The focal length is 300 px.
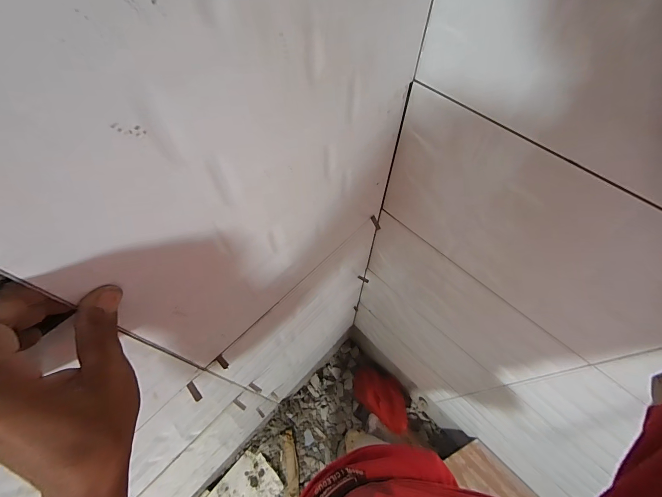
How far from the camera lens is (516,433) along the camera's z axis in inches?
31.15

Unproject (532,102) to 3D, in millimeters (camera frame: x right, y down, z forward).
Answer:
(194, -141, 293)

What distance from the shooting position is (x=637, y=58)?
0.22 meters

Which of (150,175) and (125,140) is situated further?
(150,175)

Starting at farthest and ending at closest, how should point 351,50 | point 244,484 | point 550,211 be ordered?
point 244,484, point 550,211, point 351,50

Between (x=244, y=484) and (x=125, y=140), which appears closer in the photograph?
(x=125, y=140)

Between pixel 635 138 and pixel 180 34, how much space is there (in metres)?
0.34

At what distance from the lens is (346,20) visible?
0.771ft

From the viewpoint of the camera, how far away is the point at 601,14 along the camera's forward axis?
0.747 feet

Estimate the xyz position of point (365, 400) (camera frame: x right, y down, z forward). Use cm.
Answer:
(15.1, 65.9, 131.6)

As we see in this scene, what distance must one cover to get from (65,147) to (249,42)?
0.386 ft

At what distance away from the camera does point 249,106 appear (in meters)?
0.22

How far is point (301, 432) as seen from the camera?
1287mm

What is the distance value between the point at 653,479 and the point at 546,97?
0.967ft

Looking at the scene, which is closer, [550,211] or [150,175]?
[150,175]

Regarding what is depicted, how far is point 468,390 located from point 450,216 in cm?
60.4

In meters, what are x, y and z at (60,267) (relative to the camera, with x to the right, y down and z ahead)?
(-0.162, 0.011, 0.182)

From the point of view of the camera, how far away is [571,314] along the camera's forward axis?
41.7 cm

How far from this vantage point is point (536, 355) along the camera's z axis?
0.53 metres

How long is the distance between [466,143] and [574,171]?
0.380 feet

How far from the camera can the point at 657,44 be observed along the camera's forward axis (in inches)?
8.41

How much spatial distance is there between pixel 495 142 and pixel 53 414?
438mm

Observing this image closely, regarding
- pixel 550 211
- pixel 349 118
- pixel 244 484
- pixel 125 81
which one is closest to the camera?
pixel 125 81
